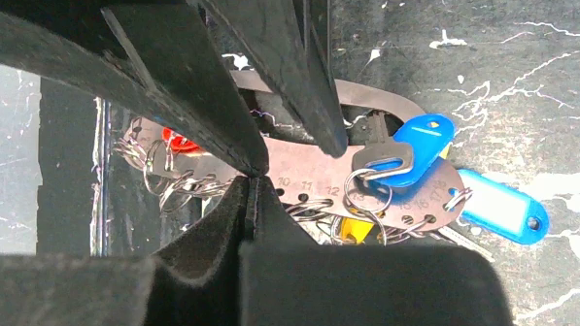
### In the photo, is the blue tag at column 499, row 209 further right or further left than the silver key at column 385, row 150?
Right.

### Vertically in the image, from the silver key to the blue tag: up or down?
Down.

### Would the fingertips stop short of the silver key with the gripper advancing 5cm?
No.

